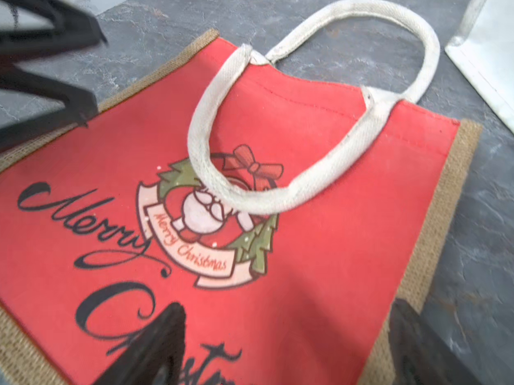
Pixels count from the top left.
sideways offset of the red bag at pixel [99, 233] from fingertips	left 5.1 in
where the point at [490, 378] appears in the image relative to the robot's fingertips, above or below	below
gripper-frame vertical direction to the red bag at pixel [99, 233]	down
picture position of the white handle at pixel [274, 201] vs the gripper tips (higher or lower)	higher
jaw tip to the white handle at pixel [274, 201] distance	3.9 in
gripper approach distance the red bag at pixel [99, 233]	3.6 in
